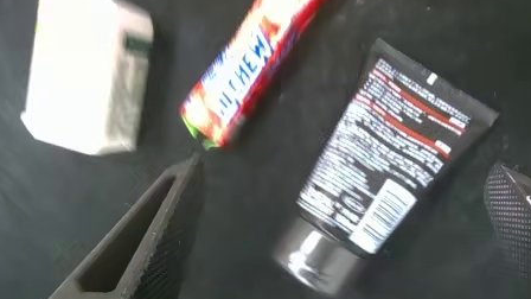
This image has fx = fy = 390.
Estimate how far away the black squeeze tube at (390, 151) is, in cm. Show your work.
Actual span ≈ 12.9 cm
Edge pixels: (307, 285), (438, 76)
Apparent span = sqrt((438 - 307)^2 + (285 - 76)^2) = 247 px
Distance from the camera = focal length * actual span / apparent span = 390 * 12.9 / 247 = 20.4 cm
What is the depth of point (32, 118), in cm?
20.8
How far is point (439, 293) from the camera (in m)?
0.23
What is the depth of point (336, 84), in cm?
21.6
